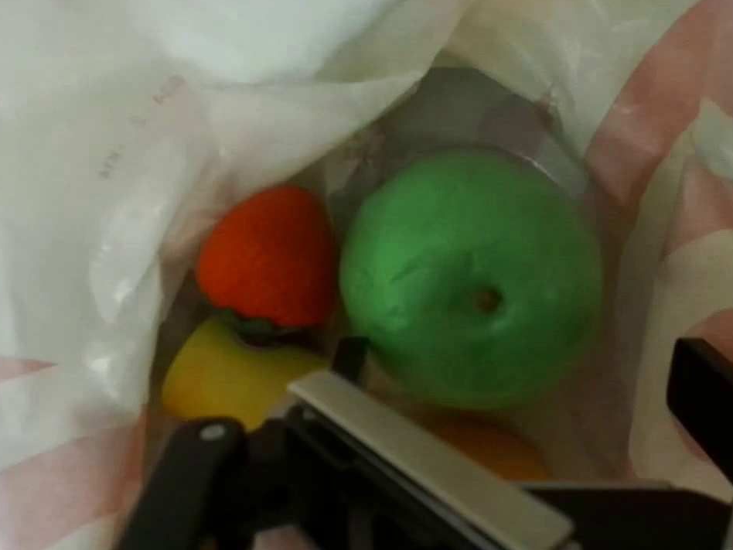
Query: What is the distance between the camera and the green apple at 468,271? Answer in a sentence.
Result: The depth at the green apple at 468,271 is 15.0 cm.
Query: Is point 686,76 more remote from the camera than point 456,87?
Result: no
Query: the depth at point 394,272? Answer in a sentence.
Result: The camera is separated from point 394,272 by 15.3 cm.
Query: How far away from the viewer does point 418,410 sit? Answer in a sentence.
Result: The camera is separated from point 418,410 by 18.0 cm.
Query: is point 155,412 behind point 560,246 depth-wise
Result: yes
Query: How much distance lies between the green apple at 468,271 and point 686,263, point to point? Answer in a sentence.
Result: As the crow flies, the green apple at 468,271 to point 686,263 is 7.4 cm.
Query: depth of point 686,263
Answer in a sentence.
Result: The camera is separated from point 686,263 by 16.7 cm.
